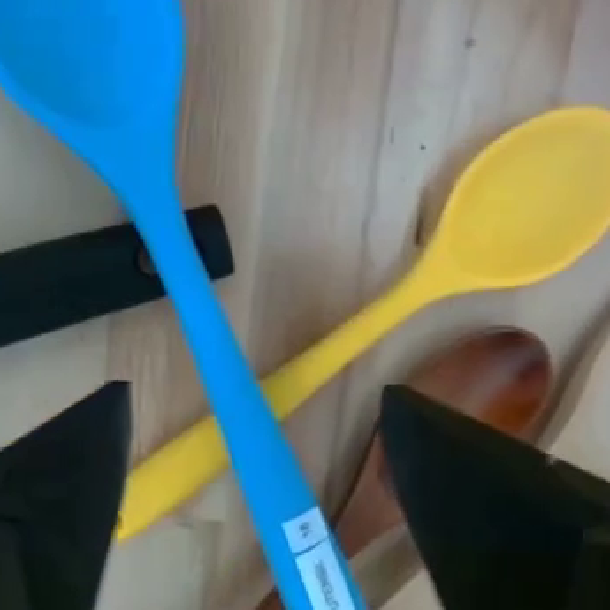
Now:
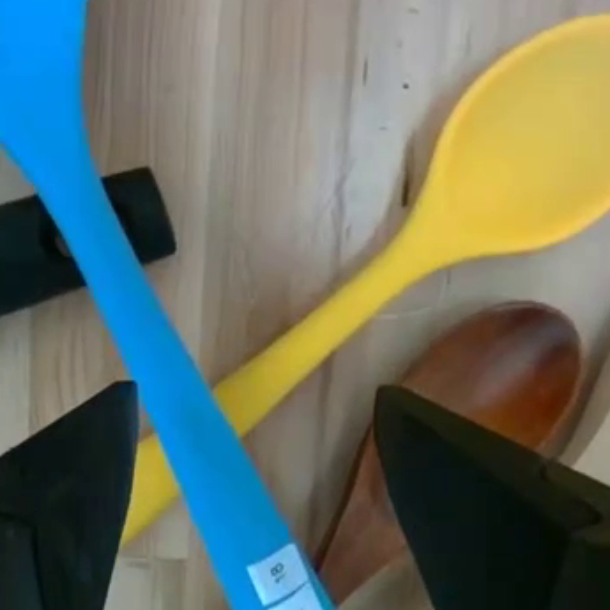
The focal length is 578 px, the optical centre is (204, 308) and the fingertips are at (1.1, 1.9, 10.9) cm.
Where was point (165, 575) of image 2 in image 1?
[205, 534]
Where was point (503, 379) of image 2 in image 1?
[487, 386]
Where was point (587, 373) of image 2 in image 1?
[556, 386]
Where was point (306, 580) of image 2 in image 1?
[326, 537]
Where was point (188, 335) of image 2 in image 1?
[242, 338]
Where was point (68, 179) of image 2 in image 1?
[158, 212]
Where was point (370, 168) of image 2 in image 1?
[390, 213]
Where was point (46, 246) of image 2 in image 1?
[135, 264]
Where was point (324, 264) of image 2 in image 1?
[350, 288]
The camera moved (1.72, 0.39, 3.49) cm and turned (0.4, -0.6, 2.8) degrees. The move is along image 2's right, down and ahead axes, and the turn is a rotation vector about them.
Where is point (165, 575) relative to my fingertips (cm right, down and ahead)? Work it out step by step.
In image 1: (205, 534)
Lens distortion: small
With the camera's turn undone = (205, 534) rotated by (-0.4, 0.6, -2.8) degrees = (222, 538)
Shift in x = 222 − 165 = 57 px
Pixels from centre = 222 − 204 = 18 px
Depth = (focal length × move right − pixels from centre × move ahead) / shift = (578 × 1.72 − 18 × 3.49) / 57 = (994.16 − 62.82) / 57 = 931.34 / 57 = 16.3 cm
Right of the camera = (x − centre x) × depth / focal length = (165 − 204) × 16.3 / 578 = -1.1 cm
Down from the camera = (y − centre y) × depth / focal length = (575 − 308) × 16.3 / 578 = 7.5 cm
Offset = (right, down, depth) − fingertips = (-1.1, 7.5, 16.3) − (1.1, 1.9, 10.9) = (-2.2, 5.6, 5.4) cm
Between the fingers? no
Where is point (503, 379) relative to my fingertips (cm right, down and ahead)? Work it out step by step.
In image 1: (487, 386)
Lens distortion: small
With the camera's turn undone = (487, 386) rotated by (-0.4, 0.6, -2.8) degrees = (498, 376)
Shift in x = 498 − 503 = -5 px, too small to triangulate
Depth ≈ 14.2 cm
Right of the camera = (x − centre x) × depth / focal length = (503 − 204) × 14.2 / 578 = 7.3 cm
Down from the camera = (y − centre y) × depth / focal length = (379 − 308) × 14.2 / 578 = 1.7 cm
Offset = (right, down, depth) − fingertips = (7.3, 1.7, 14.2) − (1.1, 1.9, 10.9) = (6.2, -0.2, 3.3) cm
Between the fingers? no
